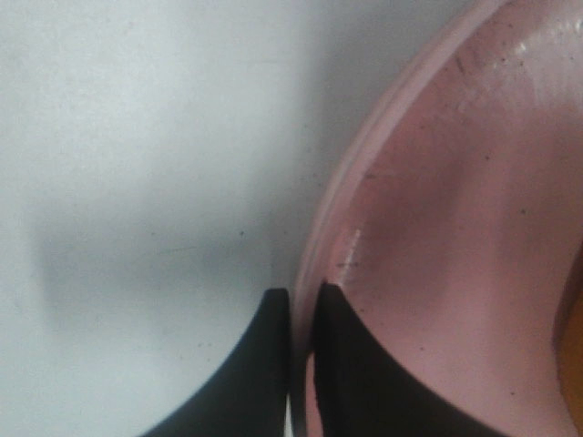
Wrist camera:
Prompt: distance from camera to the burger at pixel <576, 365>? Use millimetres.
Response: 134 millimetres.

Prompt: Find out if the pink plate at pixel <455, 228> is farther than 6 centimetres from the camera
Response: Yes.

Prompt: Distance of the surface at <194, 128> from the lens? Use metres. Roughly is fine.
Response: 0.11 metres.

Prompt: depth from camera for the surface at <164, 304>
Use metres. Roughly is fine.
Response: 0.12 metres.

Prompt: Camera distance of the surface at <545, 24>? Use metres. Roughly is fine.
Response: 0.11 metres.

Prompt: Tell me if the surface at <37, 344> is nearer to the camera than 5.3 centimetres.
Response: No.

